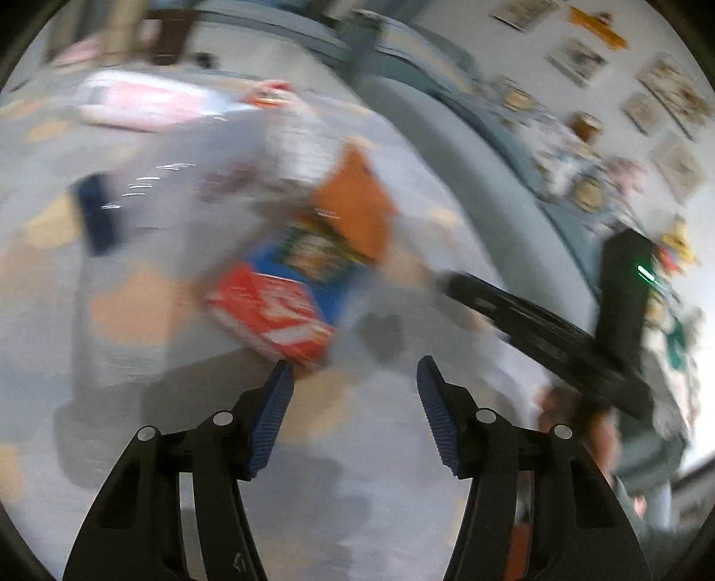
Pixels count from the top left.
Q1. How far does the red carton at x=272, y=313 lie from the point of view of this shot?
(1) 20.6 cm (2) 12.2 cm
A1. 2

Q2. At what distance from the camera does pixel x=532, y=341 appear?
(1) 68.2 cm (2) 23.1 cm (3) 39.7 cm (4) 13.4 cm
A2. 4

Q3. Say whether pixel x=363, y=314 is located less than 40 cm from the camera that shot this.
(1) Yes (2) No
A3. 1

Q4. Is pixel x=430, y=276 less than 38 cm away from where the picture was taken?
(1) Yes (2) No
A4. 1

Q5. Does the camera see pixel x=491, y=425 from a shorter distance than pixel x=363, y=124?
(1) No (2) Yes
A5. 2

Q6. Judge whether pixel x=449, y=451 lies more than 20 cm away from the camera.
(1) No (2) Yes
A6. 1

